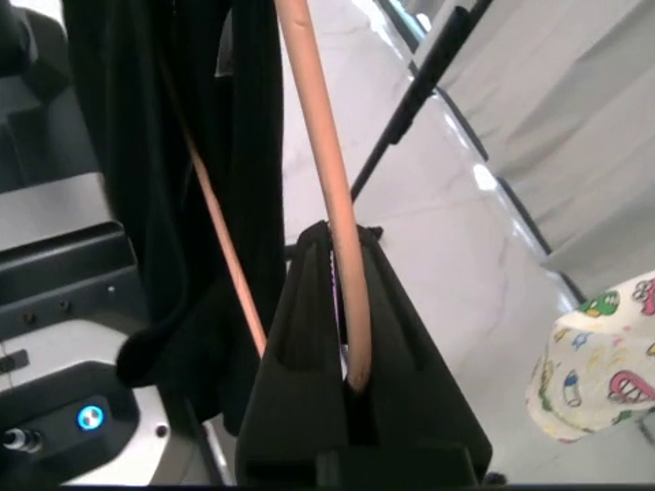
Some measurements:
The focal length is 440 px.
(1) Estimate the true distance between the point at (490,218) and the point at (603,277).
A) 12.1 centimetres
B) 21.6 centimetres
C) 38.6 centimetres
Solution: C)
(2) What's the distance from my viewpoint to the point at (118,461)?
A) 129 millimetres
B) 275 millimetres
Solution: B)
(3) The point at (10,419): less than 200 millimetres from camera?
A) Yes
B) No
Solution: B)
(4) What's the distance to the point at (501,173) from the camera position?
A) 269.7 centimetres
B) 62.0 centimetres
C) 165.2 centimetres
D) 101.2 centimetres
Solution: C)
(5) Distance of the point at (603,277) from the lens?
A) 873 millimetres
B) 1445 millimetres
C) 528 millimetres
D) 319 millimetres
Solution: B)
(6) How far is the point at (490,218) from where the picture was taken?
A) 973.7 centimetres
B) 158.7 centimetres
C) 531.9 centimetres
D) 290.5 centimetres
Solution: B)
